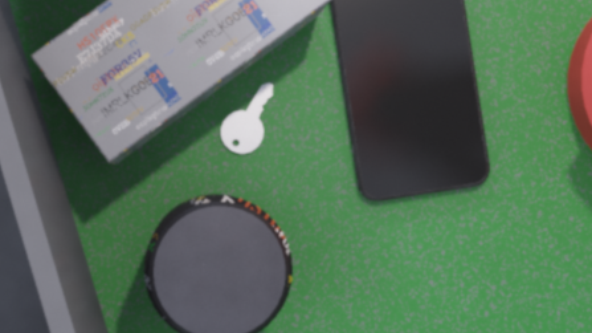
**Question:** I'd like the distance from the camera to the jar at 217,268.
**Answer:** 64.9cm or so.

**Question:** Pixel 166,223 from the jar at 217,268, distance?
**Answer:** ~3.5cm

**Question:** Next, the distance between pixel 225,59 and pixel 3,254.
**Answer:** That's roughly 16.3cm.

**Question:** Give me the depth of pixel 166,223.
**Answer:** 66.5cm.

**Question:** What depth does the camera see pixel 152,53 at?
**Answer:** 67.3cm, roughly.

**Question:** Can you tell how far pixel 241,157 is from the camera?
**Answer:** That's 75.2cm.

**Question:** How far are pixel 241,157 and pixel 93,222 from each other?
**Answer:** Straight line: 8.3cm.

